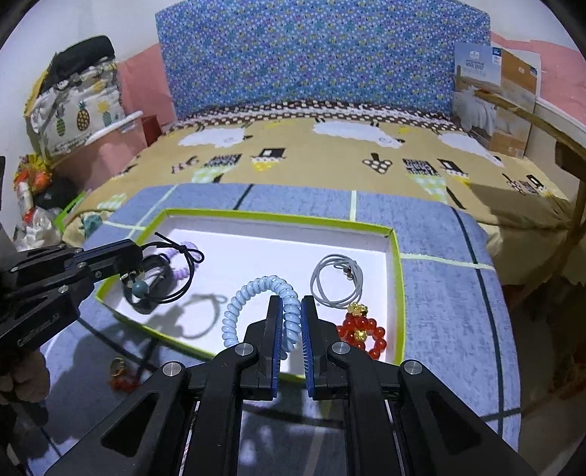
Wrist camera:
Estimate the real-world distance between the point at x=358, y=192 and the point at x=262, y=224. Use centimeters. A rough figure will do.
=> 15 centimeters
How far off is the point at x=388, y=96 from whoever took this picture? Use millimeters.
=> 1017 millimeters
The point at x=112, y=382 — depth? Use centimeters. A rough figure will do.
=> 13 centimeters
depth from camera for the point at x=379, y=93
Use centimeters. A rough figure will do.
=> 102 centimeters
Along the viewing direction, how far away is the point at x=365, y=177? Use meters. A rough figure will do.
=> 0.50 meters
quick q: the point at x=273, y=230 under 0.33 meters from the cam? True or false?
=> true
